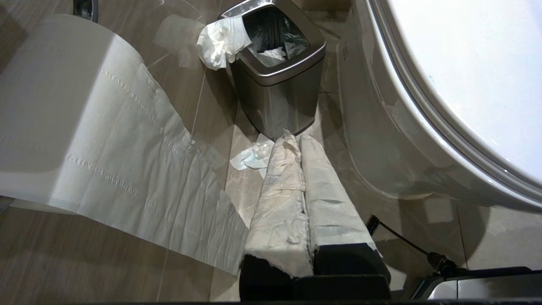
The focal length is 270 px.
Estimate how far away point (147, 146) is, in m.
0.188
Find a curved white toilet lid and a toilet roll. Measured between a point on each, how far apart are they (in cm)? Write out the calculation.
Curved white toilet lid: at (471, 39), depth: about 33.3 cm
Toilet roll: at (102, 160), depth: about 15.0 cm
Gap in the image plane: about 37.1 cm
Depth gap = 33.3 - 15.0 = 18.3 cm
Total distance = sqrt(gap in the image plane^2 + depth gap^2) = sqrt(37.1^2 + 18.3^2) = 41.4 cm
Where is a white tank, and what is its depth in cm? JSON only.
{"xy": [439, 58], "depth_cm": 32.6}
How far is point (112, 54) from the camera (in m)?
0.151
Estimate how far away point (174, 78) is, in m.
0.423
